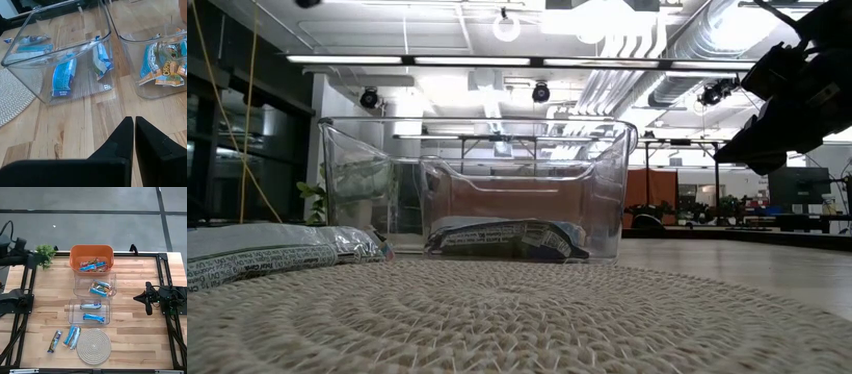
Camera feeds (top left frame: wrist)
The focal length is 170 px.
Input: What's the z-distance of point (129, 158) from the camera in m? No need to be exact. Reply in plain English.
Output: Measured from the camera, point (129, 158) is 0.06 m away.
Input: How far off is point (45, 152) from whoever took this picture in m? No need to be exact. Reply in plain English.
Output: From the viewpoint of this photo, point (45, 152) is 0.24 m away.
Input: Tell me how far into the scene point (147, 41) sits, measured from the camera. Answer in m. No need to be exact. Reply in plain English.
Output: From the viewpoint of this photo, point (147, 41) is 0.17 m away.
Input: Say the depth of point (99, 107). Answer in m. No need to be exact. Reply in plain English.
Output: Point (99, 107) has a depth from the camera of 0.27 m.
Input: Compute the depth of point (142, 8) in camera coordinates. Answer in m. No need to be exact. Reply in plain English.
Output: The estimated depth of point (142, 8) from the camera is 0.52 m.
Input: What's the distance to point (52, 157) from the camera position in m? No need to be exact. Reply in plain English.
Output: The camera sees point (52, 157) at a depth of 0.23 m.
